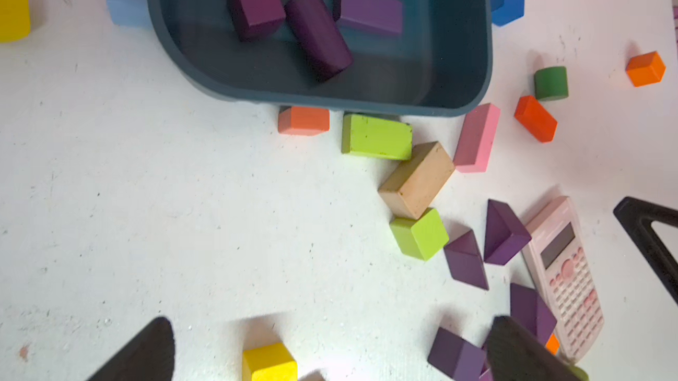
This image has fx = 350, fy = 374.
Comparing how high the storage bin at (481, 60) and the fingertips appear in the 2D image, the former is higher.
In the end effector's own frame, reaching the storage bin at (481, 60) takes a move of 4.7 in right, 0.6 in up and 8.4 in forward.
